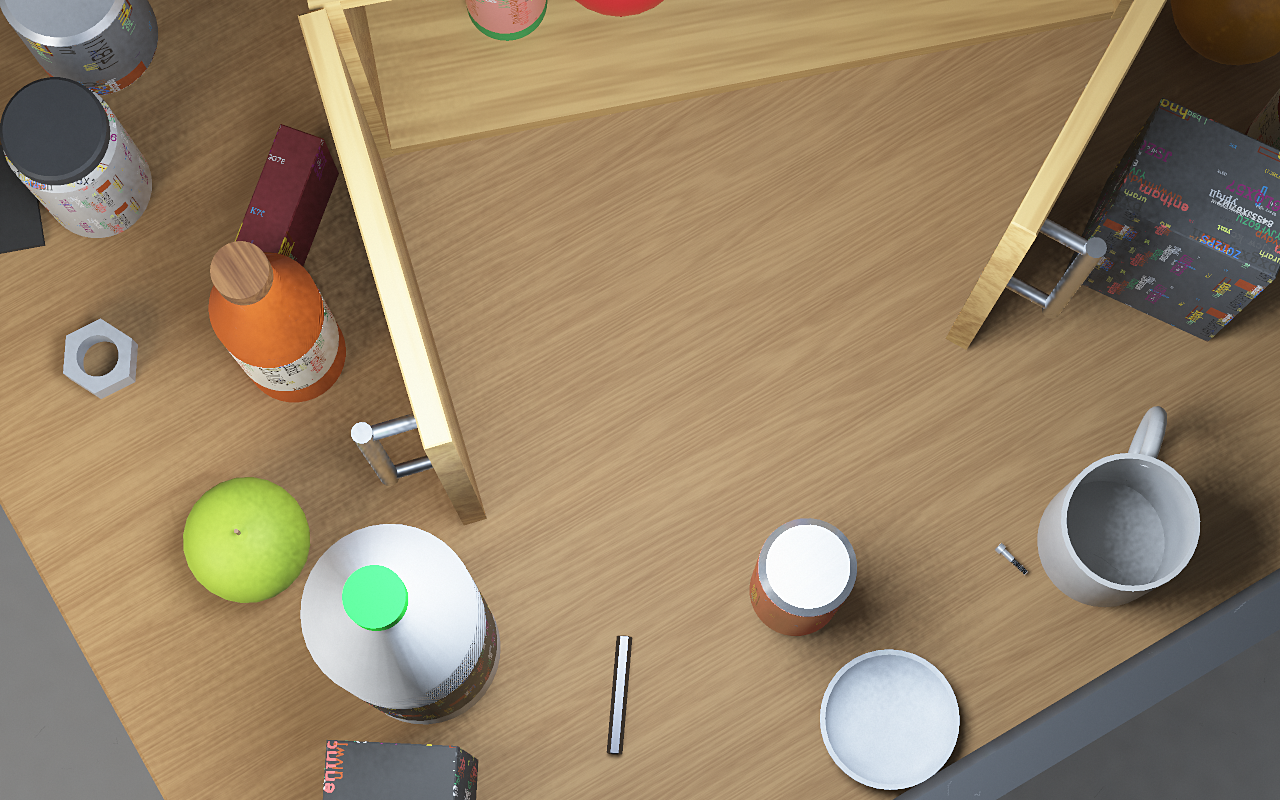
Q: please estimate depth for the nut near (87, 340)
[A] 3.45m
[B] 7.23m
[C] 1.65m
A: C
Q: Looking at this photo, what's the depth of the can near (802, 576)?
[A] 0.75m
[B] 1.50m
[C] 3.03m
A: B
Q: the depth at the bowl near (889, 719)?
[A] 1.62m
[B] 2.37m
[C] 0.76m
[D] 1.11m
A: A
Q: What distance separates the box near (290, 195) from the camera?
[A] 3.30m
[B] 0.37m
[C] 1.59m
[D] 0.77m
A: C
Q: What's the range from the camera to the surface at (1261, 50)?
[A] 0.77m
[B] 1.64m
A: B
